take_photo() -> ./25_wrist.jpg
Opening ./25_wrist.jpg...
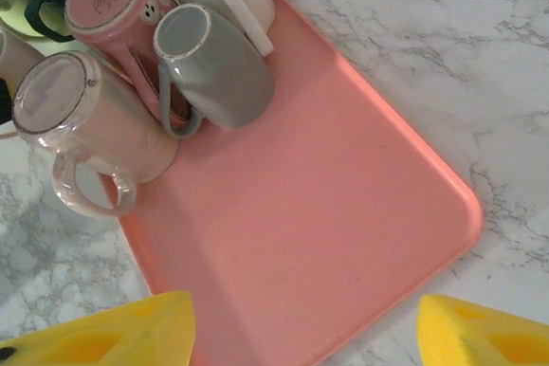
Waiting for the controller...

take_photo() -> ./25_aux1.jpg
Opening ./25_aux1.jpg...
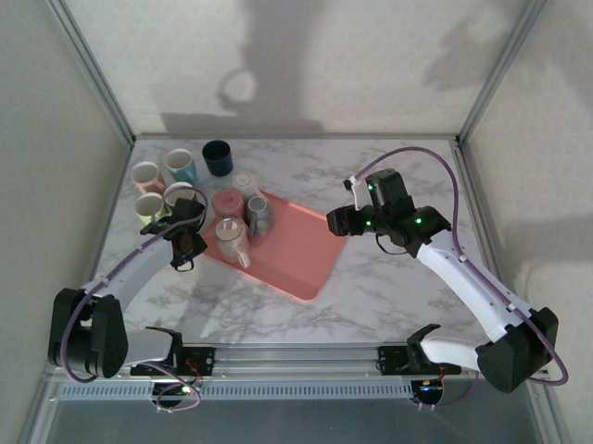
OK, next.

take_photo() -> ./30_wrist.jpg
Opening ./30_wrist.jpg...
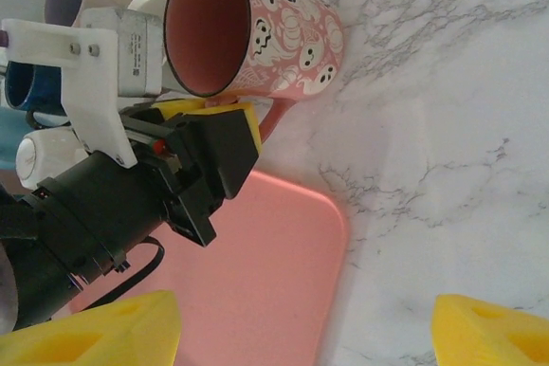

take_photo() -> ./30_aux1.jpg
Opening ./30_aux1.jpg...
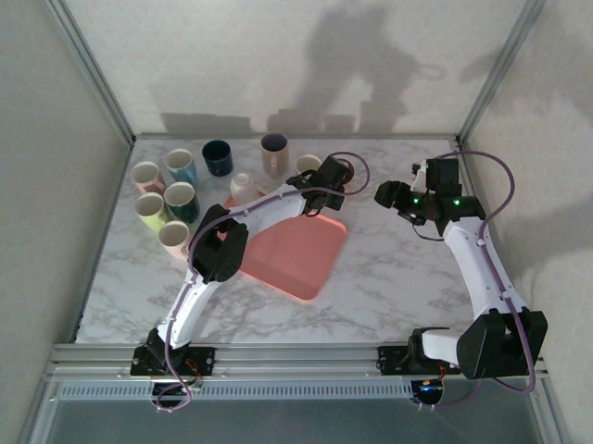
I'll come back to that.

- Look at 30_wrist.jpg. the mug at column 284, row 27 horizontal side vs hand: left
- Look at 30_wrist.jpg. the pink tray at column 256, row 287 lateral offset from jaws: 0.046 m left
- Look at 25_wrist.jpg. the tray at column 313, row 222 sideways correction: 0.006 m right
